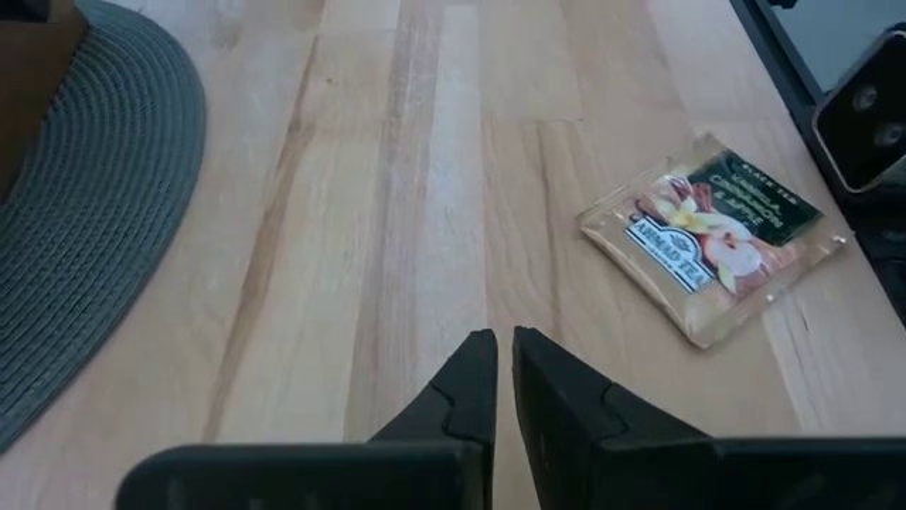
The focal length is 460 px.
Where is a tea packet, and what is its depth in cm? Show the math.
Position in the image: (709, 233)
Endpoints: (653, 168), (778, 295)
Size in pixels = √((778 - 653)² + (295 - 168)²) = 178 px
True size ≈ 6.5 cm
Distance from the camera = focal length · true size / size in pixels = 460 · 6.5 / 178 = 16.8 cm
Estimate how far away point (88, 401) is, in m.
0.155
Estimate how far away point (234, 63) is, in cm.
25.0
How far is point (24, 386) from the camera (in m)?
0.158
